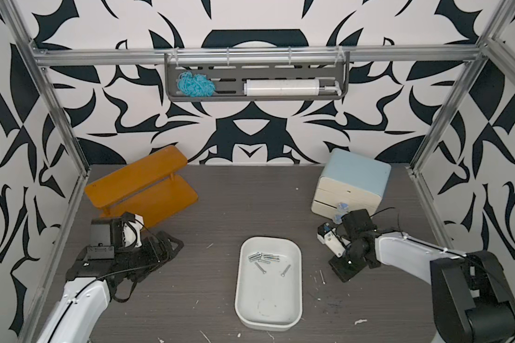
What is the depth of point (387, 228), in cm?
73.4
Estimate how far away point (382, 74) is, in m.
1.006
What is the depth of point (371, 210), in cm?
98.2
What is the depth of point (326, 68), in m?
0.986
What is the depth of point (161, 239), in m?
0.760
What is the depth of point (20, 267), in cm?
91.6
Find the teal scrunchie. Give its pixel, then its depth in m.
(196, 85), 0.919 m
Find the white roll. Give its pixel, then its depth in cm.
(253, 87), 91.6 cm
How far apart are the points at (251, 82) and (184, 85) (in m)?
0.176
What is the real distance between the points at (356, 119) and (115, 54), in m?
0.746
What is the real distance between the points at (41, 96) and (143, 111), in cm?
28.7
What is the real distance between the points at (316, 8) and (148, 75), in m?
0.479
